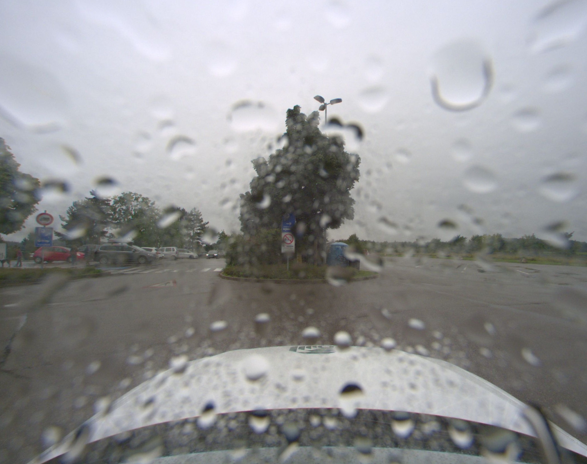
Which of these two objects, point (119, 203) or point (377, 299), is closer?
point (377, 299)

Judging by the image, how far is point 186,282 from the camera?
11.3 metres

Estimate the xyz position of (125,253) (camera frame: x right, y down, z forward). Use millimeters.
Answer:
(-14140, 1825, 23872)

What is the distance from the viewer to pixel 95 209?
5637 centimetres

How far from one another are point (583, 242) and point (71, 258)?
10284 centimetres

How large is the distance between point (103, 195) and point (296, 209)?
60.1 m

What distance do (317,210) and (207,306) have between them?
7.04 metres

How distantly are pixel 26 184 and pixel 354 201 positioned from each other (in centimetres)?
1490

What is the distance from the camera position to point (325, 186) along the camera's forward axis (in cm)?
1144

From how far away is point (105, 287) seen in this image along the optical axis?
1005 centimetres

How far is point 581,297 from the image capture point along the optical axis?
7.61 meters

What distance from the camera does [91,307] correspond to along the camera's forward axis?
7.03 m

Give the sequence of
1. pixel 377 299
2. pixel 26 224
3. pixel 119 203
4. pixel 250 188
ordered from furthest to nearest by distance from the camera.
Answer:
pixel 119 203 → pixel 250 188 → pixel 26 224 → pixel 377 299

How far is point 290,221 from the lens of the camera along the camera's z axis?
40.0 feet

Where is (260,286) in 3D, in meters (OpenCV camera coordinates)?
(-1.22, 1.99, 10.17)

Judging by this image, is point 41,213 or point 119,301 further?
point 41,213

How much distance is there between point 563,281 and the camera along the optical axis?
38.4 feet

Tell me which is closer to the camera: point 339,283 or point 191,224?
point 339,283

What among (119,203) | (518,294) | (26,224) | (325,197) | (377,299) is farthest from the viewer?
(119,203)

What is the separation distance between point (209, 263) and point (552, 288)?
76.7ft

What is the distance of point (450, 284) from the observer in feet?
34.9

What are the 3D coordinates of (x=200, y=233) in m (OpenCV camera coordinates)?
(-22.59, 0.54, 67.92)

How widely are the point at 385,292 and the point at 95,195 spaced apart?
211 feet
